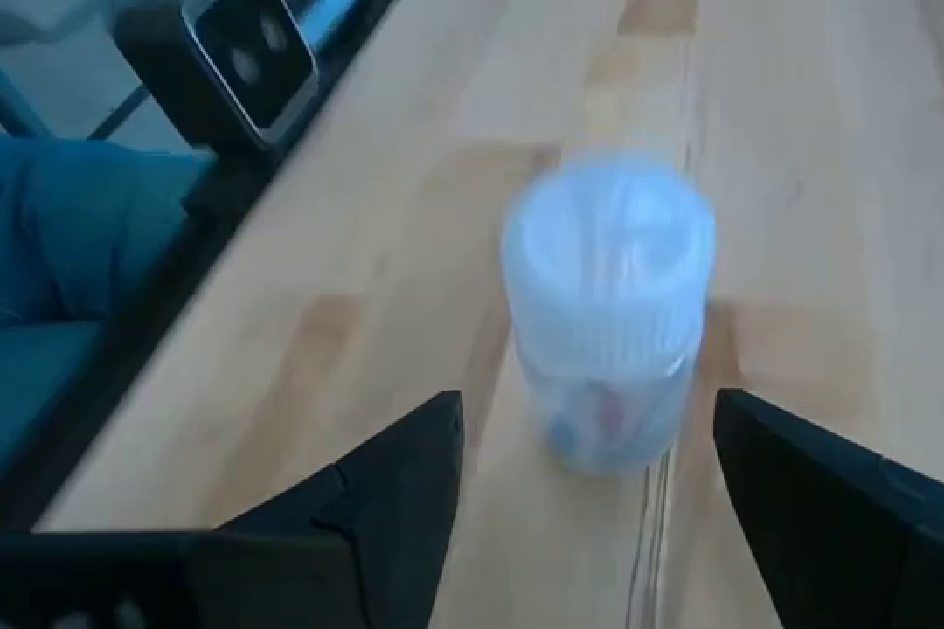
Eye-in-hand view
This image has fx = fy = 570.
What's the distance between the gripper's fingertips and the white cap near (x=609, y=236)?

4.0 centimetres

